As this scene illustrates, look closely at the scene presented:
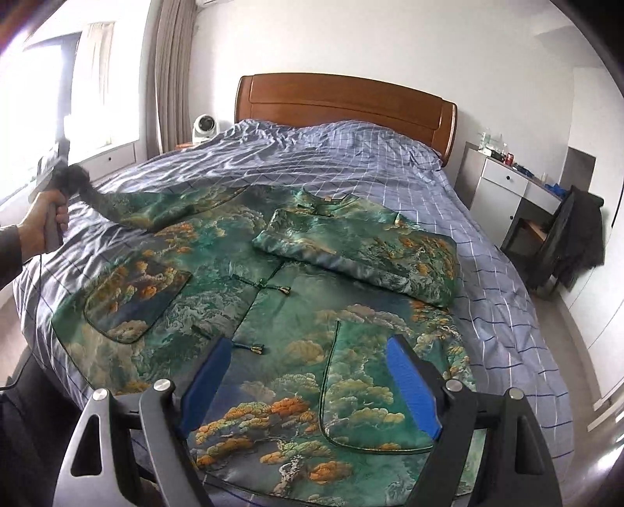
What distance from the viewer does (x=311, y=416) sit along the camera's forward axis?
17.5 cm

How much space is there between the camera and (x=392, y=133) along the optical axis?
54.15 inches

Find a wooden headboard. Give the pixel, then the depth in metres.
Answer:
(343,101), 1.509 metres

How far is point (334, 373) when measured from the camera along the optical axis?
20.8 cm

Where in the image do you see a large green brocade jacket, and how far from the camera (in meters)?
(273,312), 0.265 meters

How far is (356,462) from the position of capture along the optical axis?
0.142m

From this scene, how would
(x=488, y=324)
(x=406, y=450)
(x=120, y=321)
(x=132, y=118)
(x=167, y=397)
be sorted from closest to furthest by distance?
(x=167, y=397) < (x=406, y=450) < (x=120, y=321) < (x=488, y=324) < (x=132, y=118)

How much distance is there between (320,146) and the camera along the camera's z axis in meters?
1.357

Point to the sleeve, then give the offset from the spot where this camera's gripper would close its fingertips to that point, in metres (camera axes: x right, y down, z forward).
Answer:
[156, 211], offset (-0.321, -0.161, 0.306)

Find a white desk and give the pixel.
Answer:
[507, 183]

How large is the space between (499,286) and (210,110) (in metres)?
2.684

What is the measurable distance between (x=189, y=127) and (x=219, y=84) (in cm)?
60.6

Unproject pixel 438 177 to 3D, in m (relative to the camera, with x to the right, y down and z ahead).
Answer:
(0.723, -0.496, 1.082)

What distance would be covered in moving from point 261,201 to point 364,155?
1.001m

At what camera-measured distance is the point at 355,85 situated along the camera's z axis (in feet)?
4.667

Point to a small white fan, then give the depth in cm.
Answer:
(205, 127), 188.2 cm

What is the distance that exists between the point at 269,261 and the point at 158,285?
0.544 ft

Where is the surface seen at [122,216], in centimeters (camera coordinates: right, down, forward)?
(-41.6, -11.9, 41.9)

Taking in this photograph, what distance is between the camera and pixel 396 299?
313mm

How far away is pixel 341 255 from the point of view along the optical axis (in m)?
0.353

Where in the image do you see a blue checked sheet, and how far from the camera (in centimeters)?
(390,164), 121.6 centimeters

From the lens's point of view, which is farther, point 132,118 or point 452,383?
point 132,118

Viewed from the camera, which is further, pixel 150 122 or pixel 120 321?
pixel 150 122
